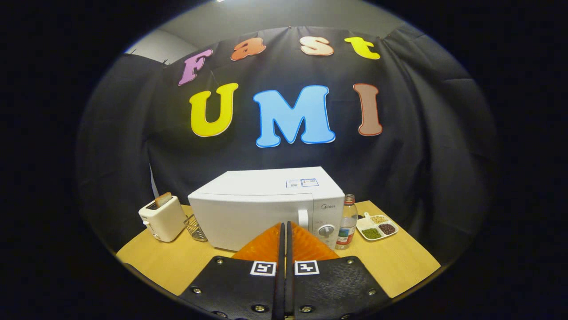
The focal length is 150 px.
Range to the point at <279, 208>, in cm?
30.4 cm or so.
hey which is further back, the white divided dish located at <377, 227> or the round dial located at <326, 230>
The white divided dish is more distant.
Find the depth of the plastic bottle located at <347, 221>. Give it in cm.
It's 33.6 cm away.
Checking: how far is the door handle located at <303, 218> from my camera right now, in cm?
The depth is 29.6 cm.
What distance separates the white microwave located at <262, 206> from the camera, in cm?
Roughly 30.5 cm.
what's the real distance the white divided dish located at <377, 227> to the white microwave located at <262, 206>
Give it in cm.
Straight line: 44.6 cm.
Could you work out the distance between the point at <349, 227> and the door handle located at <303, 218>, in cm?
Best guess: 15.3 cm.
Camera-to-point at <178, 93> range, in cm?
62.2 cm.
